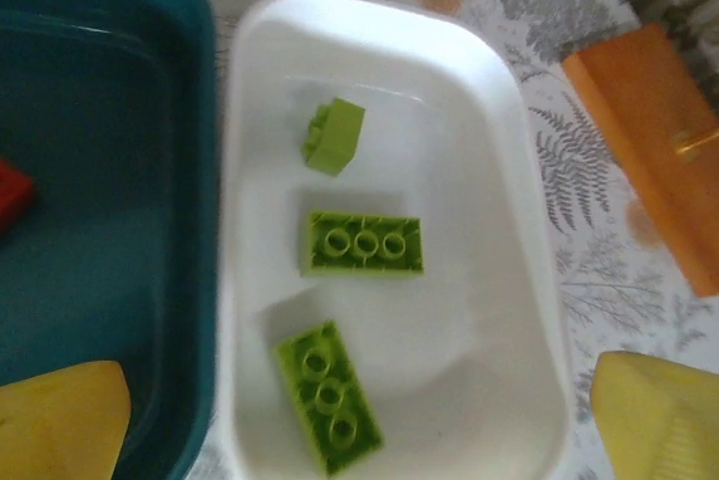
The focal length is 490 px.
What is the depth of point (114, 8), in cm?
24.7
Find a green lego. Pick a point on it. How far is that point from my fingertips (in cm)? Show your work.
Where the fingertips would meet: at (358, 382), depth ≈ 9.4 cm
Green lego: at (321, 381), depth ≈ 23.0 cm
Forward = object depth - fingertip depth = 23.0 - 9.4 = 13.6 cm
Right of the fingertips ≈ -1.5 cm
Down from the fingertips ≈ 5.0 cm
Total distance = sqrt(forward^2 + right^2 + down^2) = sqrt(13.6^2 + (-1.5)^2 + 5.0^2) = 14.6 cm
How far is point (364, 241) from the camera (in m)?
0.260
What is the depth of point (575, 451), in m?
0.291
